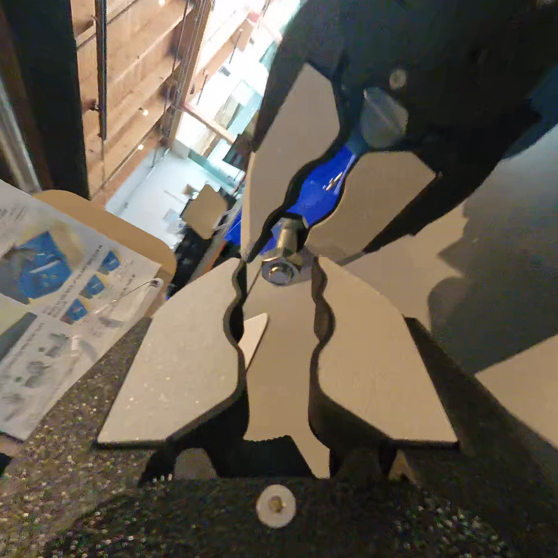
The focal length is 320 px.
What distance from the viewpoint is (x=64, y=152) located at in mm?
3792

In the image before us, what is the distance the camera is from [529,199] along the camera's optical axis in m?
0.181

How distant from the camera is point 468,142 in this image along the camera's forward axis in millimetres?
114

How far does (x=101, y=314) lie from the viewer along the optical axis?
18.31 inches

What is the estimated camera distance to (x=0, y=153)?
3098mm

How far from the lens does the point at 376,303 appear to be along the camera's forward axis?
98 mm

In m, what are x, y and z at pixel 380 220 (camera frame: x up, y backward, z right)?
(0.024, -0.134, 0.043)

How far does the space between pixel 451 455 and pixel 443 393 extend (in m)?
0.015

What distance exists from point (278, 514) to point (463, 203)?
0.240 m

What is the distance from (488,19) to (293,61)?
2.51 inches

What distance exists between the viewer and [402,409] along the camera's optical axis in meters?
0.066

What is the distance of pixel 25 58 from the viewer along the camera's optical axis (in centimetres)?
274.5

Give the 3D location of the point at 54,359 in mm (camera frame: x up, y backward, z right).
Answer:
(-110, -428, -300)

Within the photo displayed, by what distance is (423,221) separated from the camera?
0.127 meters

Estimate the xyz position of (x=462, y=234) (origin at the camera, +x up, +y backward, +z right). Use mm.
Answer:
(28, -212, 122)
